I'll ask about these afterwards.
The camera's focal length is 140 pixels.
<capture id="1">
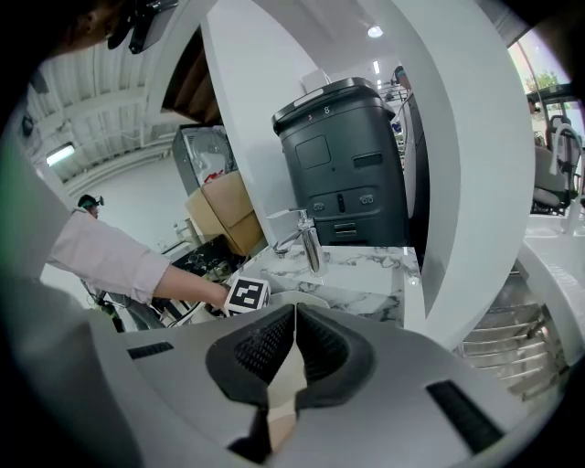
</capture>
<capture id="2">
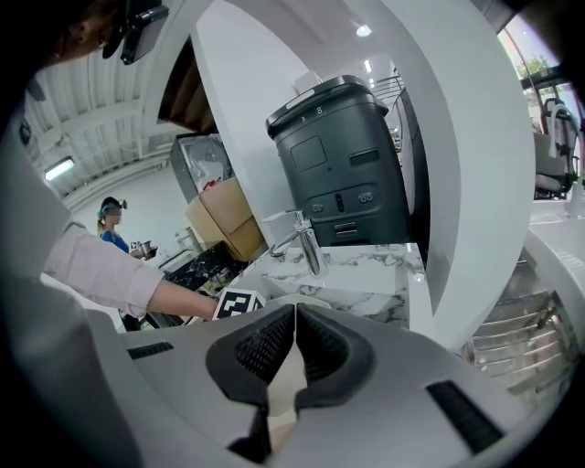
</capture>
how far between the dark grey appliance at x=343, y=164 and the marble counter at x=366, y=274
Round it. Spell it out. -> Forty-five centimetres
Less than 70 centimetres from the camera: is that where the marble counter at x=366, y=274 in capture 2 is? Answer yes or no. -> Yes
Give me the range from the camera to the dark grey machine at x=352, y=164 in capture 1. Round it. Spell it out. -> Fifty-one centimetres
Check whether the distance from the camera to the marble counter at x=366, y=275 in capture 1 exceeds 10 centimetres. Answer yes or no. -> Yes
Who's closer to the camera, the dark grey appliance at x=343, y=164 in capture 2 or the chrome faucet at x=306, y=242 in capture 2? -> The chrome faucet
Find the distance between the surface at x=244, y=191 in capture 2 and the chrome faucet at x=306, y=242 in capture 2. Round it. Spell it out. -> Sixty-five centimetres
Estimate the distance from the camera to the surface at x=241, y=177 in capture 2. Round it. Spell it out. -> Seventy-five centimetres
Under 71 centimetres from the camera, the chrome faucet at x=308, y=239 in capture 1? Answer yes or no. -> Yes
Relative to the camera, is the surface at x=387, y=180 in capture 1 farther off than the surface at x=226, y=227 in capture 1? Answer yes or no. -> No
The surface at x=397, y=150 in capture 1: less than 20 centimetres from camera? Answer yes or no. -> No
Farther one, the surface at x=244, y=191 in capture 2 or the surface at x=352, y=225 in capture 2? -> The surface at x=244, y=191 in capture 2
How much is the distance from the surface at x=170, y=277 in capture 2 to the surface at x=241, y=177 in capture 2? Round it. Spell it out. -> Sixty-six centimetres
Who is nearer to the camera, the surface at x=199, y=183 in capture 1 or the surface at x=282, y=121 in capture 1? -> The surface at x=282, y=121 in capture 1
